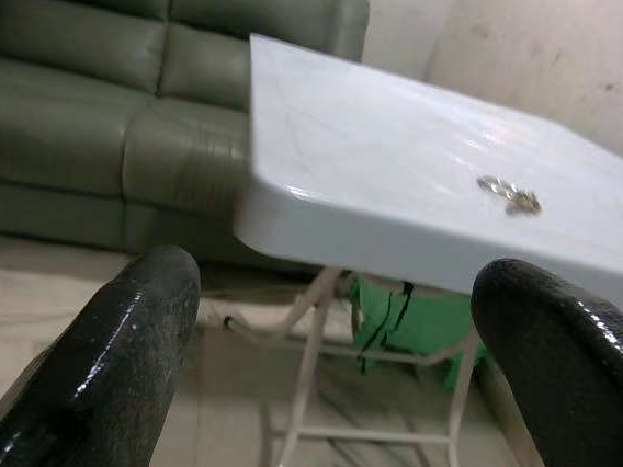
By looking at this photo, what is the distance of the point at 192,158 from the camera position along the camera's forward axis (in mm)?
1053

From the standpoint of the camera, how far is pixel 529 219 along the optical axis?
0.357 metres

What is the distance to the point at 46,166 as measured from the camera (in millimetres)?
990

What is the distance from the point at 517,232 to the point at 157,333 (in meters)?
0.301

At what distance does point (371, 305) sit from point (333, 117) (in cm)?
74.2

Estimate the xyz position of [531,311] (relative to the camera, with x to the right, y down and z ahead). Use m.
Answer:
(0.040, 0.014, 0.081)

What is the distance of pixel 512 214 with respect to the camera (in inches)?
14.00

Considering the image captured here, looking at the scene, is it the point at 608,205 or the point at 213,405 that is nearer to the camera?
the point at 608,205

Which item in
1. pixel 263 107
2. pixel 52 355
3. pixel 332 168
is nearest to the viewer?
pixel 52 355

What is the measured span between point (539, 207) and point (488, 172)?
86 millimetres

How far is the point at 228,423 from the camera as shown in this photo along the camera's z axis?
3.047 feet

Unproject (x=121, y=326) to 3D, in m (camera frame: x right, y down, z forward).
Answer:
(-0.028, 0.014, 0.066)

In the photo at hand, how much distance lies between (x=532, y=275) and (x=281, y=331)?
83.6cm

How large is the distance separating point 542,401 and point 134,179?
1.081 metres

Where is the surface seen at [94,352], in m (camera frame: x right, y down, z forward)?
(-0.030, 0.016, 0.060)

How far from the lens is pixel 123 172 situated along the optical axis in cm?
103.4

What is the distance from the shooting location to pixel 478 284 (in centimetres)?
10.1

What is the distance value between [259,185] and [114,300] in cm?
20.8

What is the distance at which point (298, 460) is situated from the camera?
2.957 feet

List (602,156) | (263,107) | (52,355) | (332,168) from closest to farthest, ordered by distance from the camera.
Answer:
(52,355)
(332,168)
(263,107)
(602,156)

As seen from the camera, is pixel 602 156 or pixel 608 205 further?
pixel 602 156

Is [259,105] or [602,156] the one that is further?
[602,156]

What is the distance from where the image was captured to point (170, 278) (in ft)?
0.279
